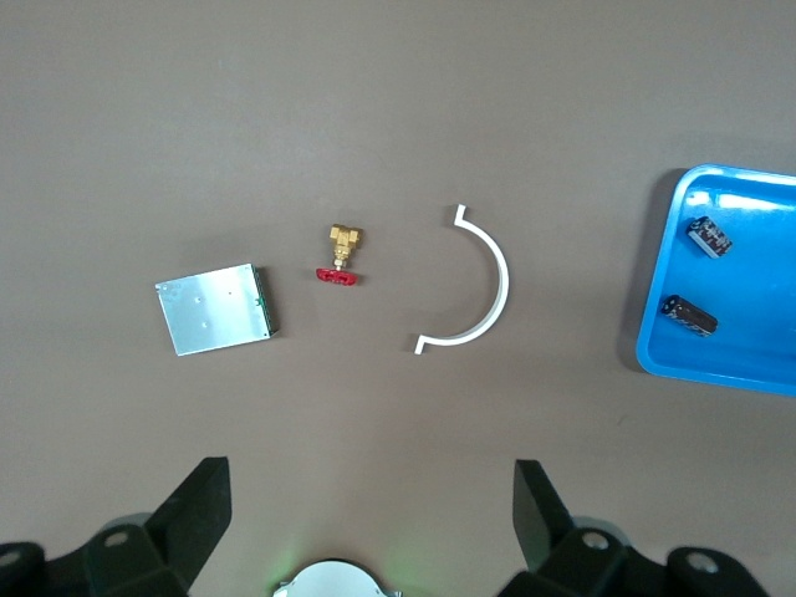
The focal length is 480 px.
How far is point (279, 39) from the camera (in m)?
0.58
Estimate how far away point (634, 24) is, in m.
0.56
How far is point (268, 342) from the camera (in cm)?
65.8
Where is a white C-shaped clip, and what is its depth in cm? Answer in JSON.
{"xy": [493, 314], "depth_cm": 61.3}
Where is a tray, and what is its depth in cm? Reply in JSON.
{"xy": [744, 286], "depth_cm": 61.2}
